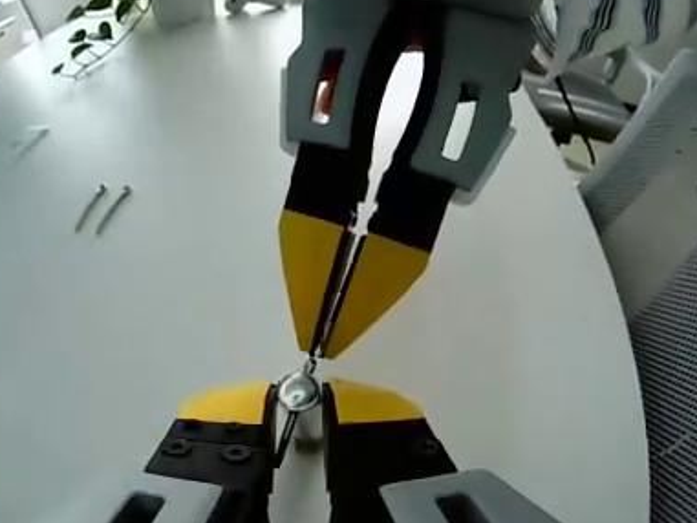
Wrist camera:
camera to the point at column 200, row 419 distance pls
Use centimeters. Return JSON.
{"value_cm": 8.5}

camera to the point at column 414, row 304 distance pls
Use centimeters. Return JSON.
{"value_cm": 21.6}

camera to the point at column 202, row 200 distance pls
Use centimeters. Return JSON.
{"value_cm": 26.7}

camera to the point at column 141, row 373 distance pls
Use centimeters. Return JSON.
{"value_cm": 17.9}

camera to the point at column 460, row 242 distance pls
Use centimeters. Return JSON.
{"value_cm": 24.6}

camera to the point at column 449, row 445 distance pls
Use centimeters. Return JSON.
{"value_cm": 16.5}

